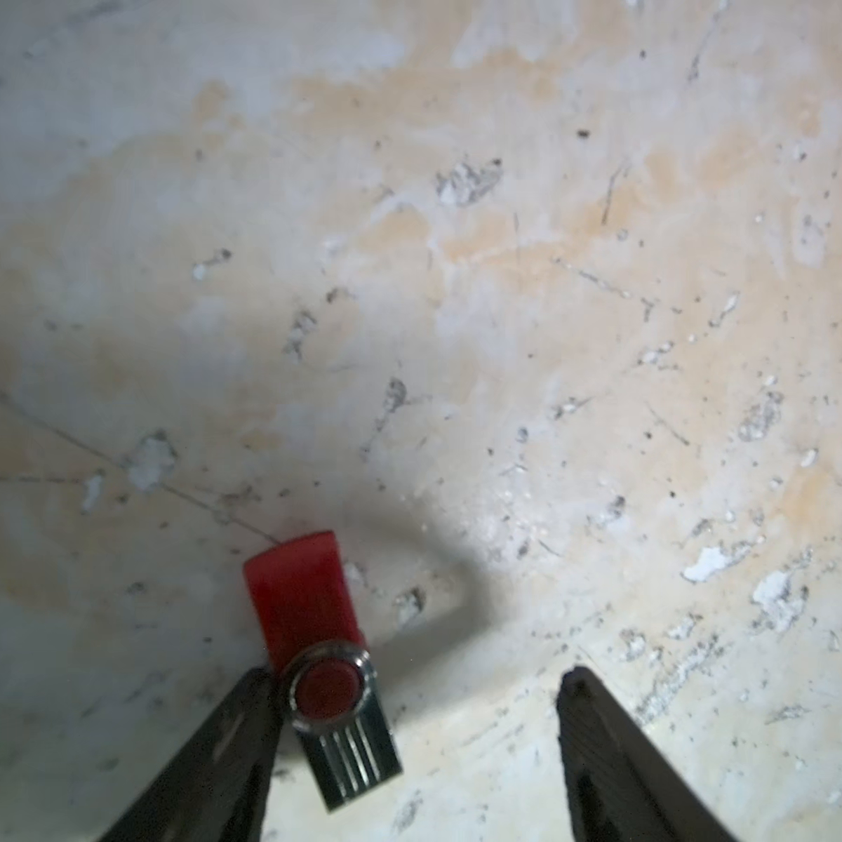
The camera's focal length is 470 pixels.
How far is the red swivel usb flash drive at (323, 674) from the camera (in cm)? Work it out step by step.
True span ≈ 5.1 cm
Edges: (285, 542), (359, 795)
Apparent span = √((359 − 285)² + (795 − 542)²) = 264 px
Distance from the camera = focal length × true span ÷ apparent span = 470 × 5.1 ÷ 264 = 9.1 cm
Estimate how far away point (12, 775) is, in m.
0.09
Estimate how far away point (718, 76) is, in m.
0.11
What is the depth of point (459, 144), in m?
0.09
